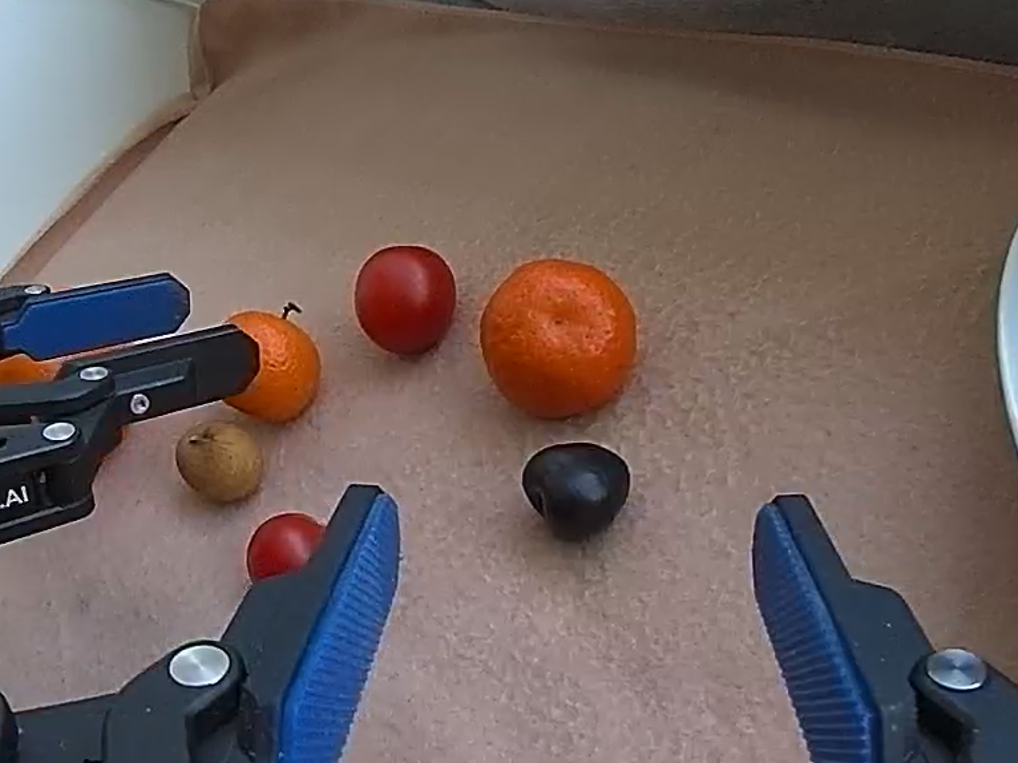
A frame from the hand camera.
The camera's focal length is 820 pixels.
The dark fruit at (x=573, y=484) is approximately 0.9 inches in width.
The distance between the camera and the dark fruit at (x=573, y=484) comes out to 7.2 inches.
